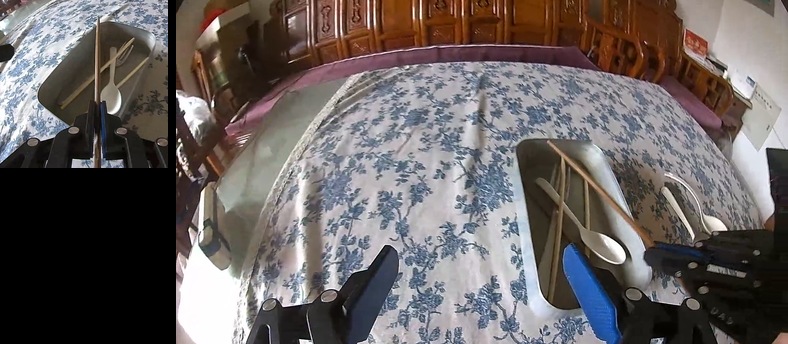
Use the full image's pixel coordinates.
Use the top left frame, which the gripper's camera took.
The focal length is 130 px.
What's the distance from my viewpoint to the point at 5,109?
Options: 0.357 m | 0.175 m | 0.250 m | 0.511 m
0.250 m
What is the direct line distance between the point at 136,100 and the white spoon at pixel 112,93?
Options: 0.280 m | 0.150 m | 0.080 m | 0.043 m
0.043 m
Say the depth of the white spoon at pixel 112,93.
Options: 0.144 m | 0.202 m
0.202 m
